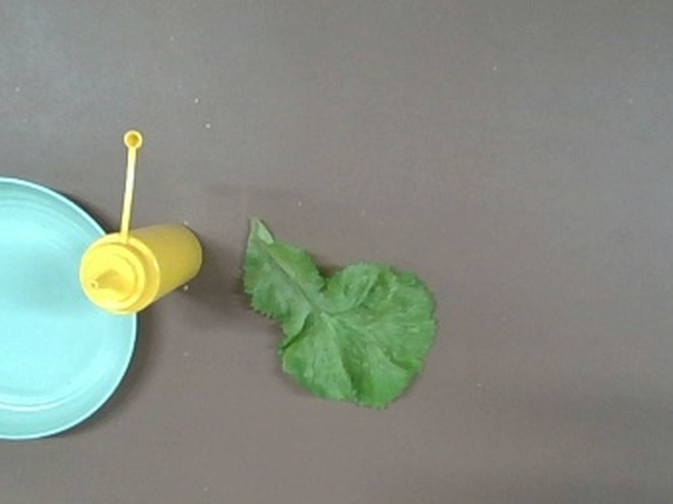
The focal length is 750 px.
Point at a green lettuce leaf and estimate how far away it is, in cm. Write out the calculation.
Pixel: (361, 324)
Edges: (247, 293), (425, 356)
Size in the image = sqrt((425 - 247)**2 + (356 - 293)**2) = 189 px
Actual size ~ 14.5 cm
Depth = focal length * actual size / size in the image = 750 * 14.5 / 189 = 57.5 cm
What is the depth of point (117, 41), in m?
0.54
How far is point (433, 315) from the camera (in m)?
0.58
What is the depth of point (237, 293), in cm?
58.1
